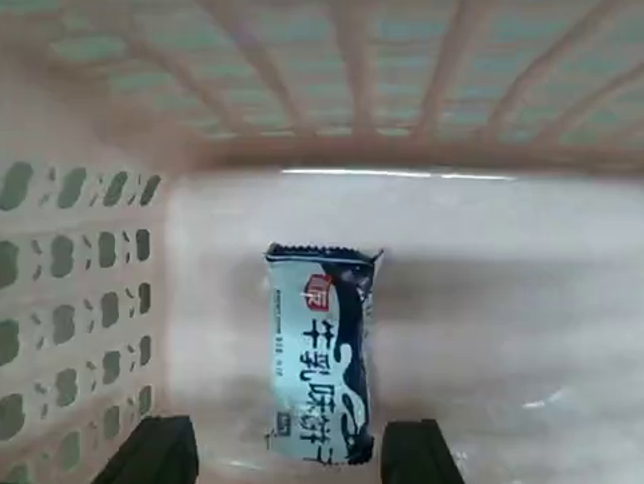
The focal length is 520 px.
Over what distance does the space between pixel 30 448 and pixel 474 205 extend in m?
0.18

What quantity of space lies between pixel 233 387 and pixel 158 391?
3.3 cm

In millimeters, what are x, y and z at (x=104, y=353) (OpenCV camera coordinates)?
(-80, 41, 189)

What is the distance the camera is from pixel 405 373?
0.22 meters

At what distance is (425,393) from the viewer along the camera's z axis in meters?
0.22

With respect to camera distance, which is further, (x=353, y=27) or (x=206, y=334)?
(x=206, y=334)

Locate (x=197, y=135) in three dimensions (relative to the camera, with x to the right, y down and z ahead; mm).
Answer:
(-46, -39, 194)

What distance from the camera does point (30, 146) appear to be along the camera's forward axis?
0.449 ft

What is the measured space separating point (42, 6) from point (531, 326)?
0.20m

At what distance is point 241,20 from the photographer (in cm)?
9.5

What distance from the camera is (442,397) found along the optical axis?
8.74 inches

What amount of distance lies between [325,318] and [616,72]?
0.417 ft

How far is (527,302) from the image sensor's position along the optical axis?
0.22m

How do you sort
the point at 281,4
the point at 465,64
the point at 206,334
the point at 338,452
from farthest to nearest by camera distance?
the point at 206,334 → the point at 338,452 → the point at 465,64 → the point at 281,4

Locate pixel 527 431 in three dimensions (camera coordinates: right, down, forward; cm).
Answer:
(9.0, 8.3, 21.9)

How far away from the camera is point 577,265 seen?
213mm

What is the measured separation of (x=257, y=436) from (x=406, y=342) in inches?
3.18

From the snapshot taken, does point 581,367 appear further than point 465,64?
Yes

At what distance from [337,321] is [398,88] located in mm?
95

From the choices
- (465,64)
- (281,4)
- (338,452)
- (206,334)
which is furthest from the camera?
(206,334)

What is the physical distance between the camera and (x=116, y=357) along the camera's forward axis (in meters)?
0.20

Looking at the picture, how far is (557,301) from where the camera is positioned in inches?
8.45

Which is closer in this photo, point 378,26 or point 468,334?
point 378,26
